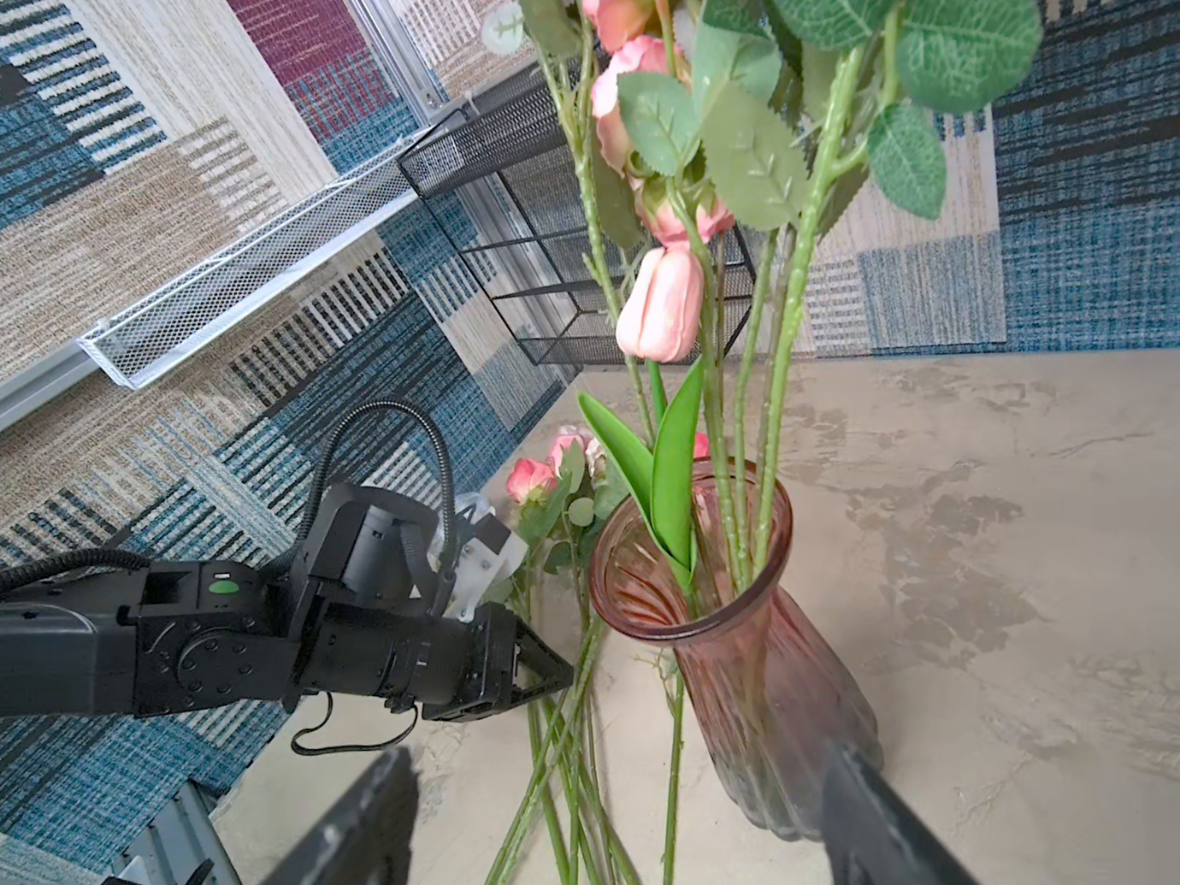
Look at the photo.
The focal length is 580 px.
To protect a centred gripper from the vase, on which side should a bumper pad go, right or left? Right
Scanning the photo from its left edge to its right, does the centre come after or before the vase? Before
